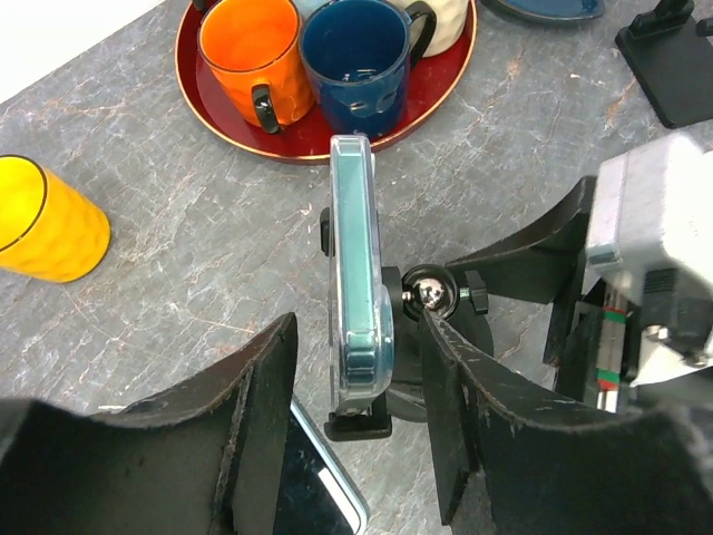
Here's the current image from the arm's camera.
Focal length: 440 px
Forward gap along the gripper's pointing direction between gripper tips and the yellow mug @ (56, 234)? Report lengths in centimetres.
16.2 cm in the pointing direction.
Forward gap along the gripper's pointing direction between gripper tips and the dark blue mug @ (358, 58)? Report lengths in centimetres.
32.4 cm in the pointing direction.
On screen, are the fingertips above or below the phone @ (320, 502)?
The fingertips appear above the phone @ (320, 502) in the picture.
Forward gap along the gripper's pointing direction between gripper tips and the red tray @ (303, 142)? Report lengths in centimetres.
27.7 cm in the pointing direction.
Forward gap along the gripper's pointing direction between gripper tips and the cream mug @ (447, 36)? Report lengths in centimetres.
34.5 cm in the pointing direction.
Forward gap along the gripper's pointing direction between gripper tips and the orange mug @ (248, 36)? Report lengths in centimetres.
33.7 cm in the pointing direction.
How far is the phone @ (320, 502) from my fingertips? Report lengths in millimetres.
approx 224 mm
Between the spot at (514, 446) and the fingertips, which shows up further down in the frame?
The spot at (514, 446) is further down in the frame.
